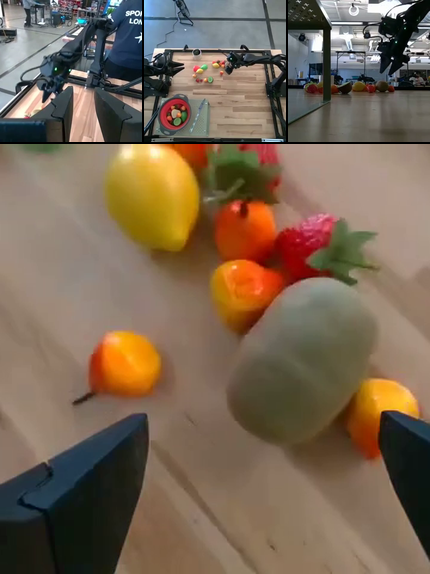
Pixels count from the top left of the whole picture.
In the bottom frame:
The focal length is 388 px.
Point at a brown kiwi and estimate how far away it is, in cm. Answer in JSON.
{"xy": [302, 359], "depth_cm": 14.8}
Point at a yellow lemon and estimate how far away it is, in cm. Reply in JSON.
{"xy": [152, 192], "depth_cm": 16.9}
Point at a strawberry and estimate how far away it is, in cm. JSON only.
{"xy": [319, 246], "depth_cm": 16.7}
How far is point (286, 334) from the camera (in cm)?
15.2
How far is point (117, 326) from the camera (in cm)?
19.7
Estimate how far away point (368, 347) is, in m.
0.150
